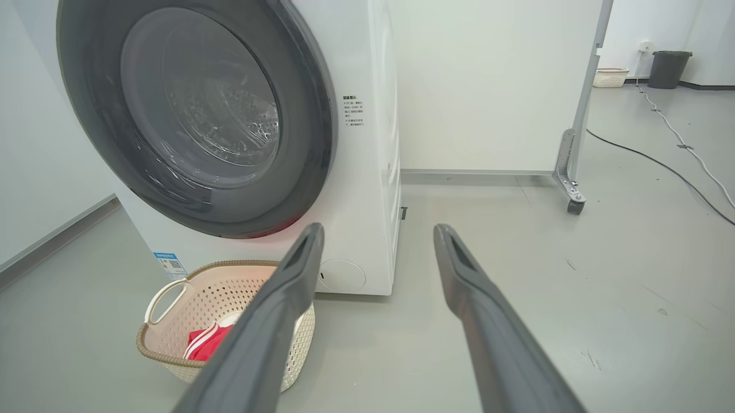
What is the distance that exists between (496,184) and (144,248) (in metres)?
1.329

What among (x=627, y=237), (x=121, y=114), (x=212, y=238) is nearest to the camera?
(x=121, y=114)

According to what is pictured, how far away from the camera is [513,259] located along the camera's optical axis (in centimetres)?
73.8

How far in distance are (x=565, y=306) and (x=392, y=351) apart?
38.8cm

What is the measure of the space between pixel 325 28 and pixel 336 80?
6.3 cm

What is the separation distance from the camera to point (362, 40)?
0.373 metres

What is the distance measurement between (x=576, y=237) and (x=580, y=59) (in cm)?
52.1

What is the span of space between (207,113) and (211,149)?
0.222 ft

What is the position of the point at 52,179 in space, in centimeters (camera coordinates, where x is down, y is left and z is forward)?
(-17.5, 110.6, 93.0)

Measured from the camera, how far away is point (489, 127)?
3.093ft

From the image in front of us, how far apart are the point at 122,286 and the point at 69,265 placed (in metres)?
0.333

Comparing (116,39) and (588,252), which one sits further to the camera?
(588,252)

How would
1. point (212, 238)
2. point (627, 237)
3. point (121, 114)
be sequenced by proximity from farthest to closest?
point (627, 237)
point (212, 238)
point (121, 114)

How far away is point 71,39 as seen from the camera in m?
0.389

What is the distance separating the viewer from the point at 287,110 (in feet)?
1.377

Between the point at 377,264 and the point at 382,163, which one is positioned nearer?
the point at 382,163

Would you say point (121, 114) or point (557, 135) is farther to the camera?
point (557, 135)

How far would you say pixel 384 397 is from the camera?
0.479 meters

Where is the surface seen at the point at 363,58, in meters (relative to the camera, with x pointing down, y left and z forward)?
(-0.236, 0.006, 0.384)

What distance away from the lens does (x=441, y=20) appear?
2.663 ft

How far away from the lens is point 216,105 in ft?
1.628

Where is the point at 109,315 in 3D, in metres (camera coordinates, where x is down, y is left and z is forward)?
(0.223, 0.665, 0.699)

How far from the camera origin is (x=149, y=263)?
89.0 centimetres
